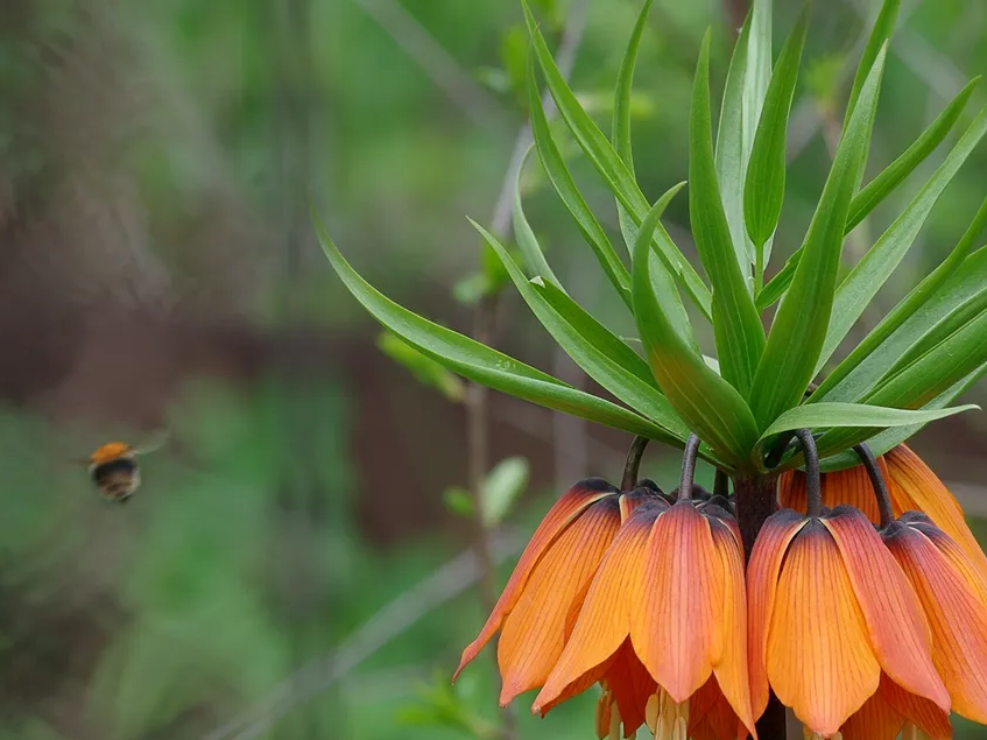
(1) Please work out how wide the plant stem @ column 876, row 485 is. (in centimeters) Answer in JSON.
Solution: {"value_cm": 0.3}
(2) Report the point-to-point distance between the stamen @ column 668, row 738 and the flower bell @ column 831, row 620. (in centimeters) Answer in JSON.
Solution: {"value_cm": 5.0}
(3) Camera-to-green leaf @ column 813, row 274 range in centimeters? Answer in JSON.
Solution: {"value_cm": 33.9}
